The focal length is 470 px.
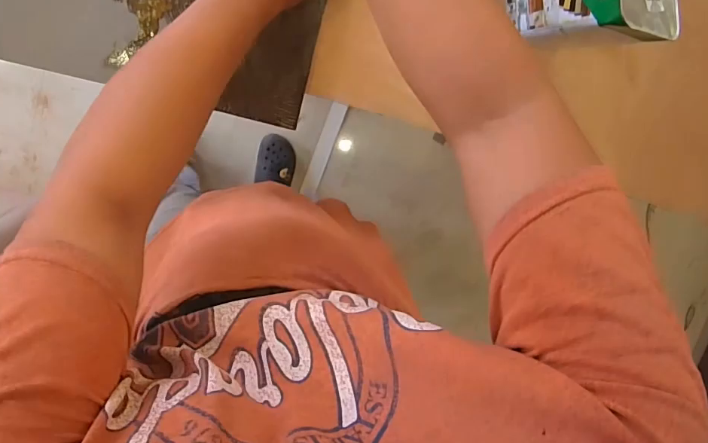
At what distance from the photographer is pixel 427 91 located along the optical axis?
0.293 metres

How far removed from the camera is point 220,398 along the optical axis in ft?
0.739

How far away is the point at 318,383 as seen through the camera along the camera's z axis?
0.900 ft

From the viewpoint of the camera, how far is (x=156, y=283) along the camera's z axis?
38.1cm

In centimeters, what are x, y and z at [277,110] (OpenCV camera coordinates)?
(-8.5, -12.4, 50.5)

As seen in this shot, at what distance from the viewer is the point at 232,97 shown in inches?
19.48

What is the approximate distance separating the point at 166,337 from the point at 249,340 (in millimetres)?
63

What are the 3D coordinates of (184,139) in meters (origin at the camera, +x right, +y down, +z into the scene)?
(-0.113, -0.054, 0.294)

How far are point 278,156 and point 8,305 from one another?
42.70 inches

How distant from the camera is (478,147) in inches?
10.77

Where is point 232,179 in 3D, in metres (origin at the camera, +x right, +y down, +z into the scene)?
(-0.322, -0.110, 1.202)

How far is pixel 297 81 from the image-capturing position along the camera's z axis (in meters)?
0.498

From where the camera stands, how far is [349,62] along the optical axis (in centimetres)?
56.0

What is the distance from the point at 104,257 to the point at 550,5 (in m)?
0.522

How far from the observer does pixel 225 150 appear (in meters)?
1.251
